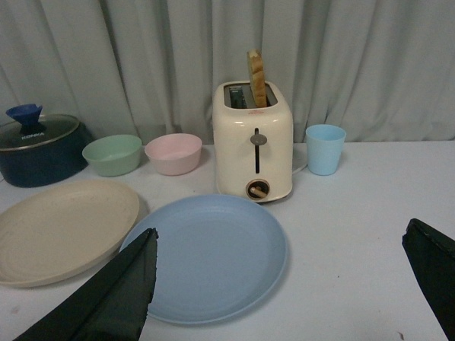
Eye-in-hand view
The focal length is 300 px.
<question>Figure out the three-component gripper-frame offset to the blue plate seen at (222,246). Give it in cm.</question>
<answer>4.0 cm left, 25.5 cm down and 24.2 cm forward to reach the blue plate seen at (222,246).</answer>
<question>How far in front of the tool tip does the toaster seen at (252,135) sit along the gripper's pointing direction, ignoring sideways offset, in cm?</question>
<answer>The toaster seen at (252,135) is 32.8 cm ahead.</answer>
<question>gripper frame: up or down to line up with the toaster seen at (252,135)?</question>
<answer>To aim directly at the toaster seen at (252,135), the end effector must shift, in its own frame, down.</answer>
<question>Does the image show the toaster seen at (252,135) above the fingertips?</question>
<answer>Yes.</answer>
